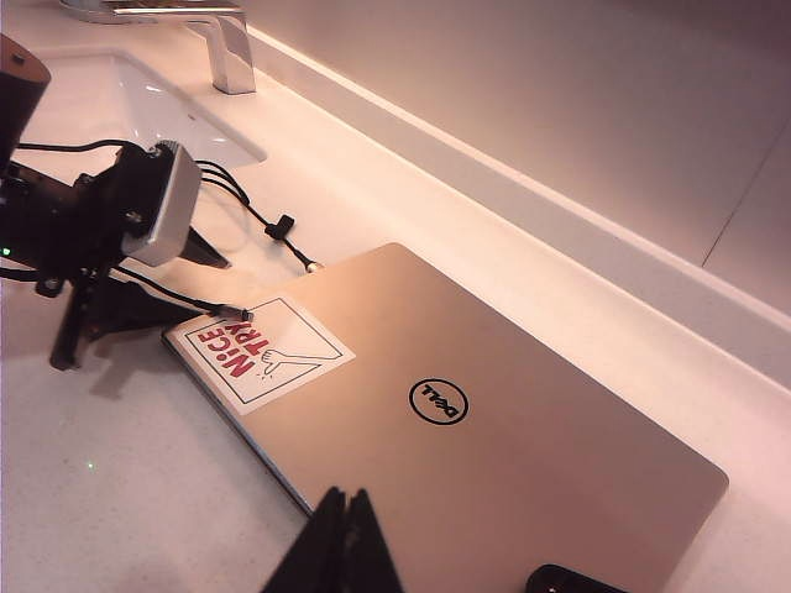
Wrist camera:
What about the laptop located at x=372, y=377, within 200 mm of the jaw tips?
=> no
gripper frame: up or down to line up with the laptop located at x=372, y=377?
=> down
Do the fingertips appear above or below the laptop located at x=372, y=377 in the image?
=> below
